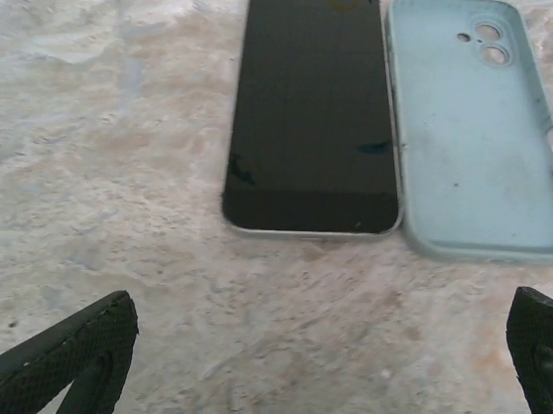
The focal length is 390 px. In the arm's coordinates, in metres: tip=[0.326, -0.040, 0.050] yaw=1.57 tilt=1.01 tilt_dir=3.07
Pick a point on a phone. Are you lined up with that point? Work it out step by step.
Phone: pixel (312, 161)
Spot straight below the gripper: (307, 337)
Error right in the image ≈ 0.001 m
Error up in the image ≈ 0.066 m
Image right, in the arm's axes = (cos(yaw), sin(yaw)) = (cos(1.57), sin(1.57)) = (0.001, 1.000)
Image up, in the arm's axes = (-sin(yaw), cos(yaw)) = (-1.000, 0.001)
Move = error right × image right + error up × image up = 0.001 × (0.001, 1.000) + 0.066 × (-1.000, 0.001) = (-0.066, 0.001) m
Target = tip + move = (0.326, -0.040) + (-0.066, 0.001) = (0.260, -0.039) m
Distance to move = √((-0.066)² + 0.001²) = 0.066 m
Lined up (within 0.02 m)? 0.066 ≥ 0.02, so no
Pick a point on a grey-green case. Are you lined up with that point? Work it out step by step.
Grey-green case: pixel (490, 195)
Spot straight below the gripper: (307, 337)
Error right in the image ≈ 0.077 m
Error up in the image ≈ 0.055 m
Image right, in the arm's axes = (cos(yaw), sin(yaw)) = (cos(1.57), sin(1.57)) = (0.001, 1.000)
Image up, in the arm's axes = (-sin(yaw), cos(yaw)) = (-1.000, 0.001)
Move = error right × image right + error up × image up = 0.077 × (0.001, 1.000) + 0.055 × (-1.000, 0.001) = (-0.055, 0.077) m
Target = tip + move = (0.326, -0.040) + (-0.055, 0.077) = (0.271, 0.037) m
Distance to move = √((-0.055)² + 0.077²) = 0.095 m
Lined up (within 0.02 m)? 0.095 ≥ 0.02, so no
